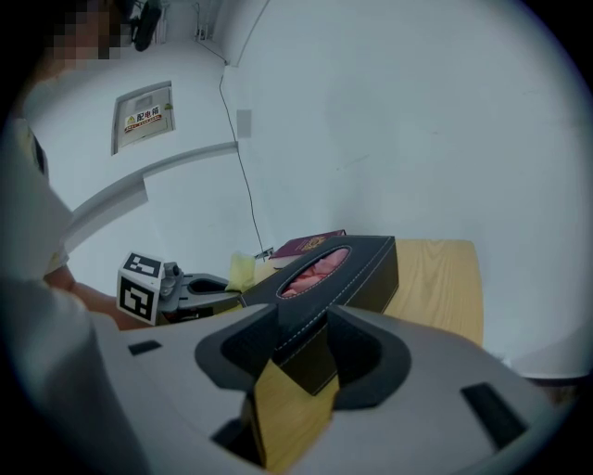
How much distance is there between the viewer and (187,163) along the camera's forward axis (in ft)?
2.250

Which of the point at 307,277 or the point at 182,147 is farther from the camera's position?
the point at 182,147

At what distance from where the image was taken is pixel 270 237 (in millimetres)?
1049

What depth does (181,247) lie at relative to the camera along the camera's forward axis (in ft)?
2.355

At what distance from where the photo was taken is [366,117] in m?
0.321

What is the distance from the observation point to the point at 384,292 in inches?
6.45

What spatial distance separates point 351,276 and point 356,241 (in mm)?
70

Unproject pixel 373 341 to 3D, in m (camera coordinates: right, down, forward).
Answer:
(0.040, 0.056, 0.059)

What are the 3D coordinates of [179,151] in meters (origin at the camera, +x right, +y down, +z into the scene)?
(-0.747, -0.526, 0.630)

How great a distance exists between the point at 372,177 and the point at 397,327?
44.9 centimetres

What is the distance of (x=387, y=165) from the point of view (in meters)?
0.344

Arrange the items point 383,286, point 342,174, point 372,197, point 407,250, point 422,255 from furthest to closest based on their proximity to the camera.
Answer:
point 342,174 → point 372,197 → point 407,250 → point 422,255 → point 383,286

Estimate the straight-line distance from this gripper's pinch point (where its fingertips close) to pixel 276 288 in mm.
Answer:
52

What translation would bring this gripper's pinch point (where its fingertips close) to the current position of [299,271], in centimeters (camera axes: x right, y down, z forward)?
(0.7, -0.9, 6.8)

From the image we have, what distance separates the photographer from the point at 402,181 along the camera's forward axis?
0.329 m

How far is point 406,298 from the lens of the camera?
0.579ft

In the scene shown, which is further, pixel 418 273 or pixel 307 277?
pixel 418 273

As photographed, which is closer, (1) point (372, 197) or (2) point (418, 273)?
(2) point (418, 273)

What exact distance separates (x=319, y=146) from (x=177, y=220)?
2.910ft

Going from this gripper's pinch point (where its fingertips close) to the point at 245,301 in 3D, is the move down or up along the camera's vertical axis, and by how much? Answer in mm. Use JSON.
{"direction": "down", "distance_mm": 22}

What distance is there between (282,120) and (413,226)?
0.735m

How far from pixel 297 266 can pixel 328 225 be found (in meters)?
0.472

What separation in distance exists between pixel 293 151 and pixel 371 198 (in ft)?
1.412

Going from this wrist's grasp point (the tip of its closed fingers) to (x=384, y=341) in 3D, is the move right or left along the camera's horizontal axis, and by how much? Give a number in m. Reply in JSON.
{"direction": "right", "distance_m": 0.049}

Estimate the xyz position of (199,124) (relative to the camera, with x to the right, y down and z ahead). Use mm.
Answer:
(-664, -742, 664)

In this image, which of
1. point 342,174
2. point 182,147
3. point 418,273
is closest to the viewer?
point 418,273

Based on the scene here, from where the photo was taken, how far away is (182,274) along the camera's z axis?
0.208 m
